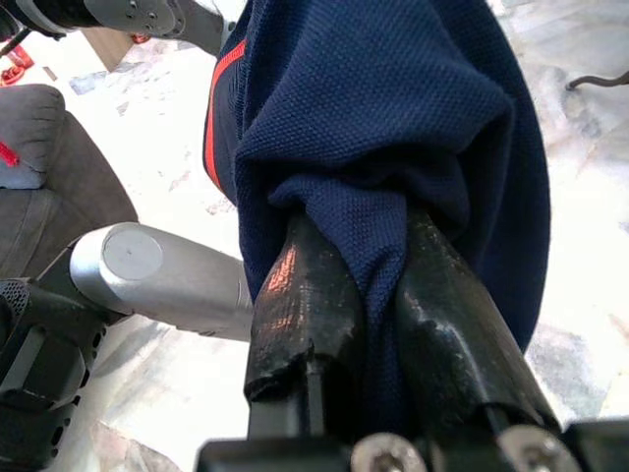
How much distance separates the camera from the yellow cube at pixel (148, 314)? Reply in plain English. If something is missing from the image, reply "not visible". not visible
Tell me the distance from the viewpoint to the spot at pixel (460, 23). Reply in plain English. Roughly 75 millimetres from the viewpoint.
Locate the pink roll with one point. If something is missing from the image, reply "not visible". not visible
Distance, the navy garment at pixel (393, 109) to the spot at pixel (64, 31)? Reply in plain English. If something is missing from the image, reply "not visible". 357 millimetres
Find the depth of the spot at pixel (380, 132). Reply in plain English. Approximately 63 millimetres.
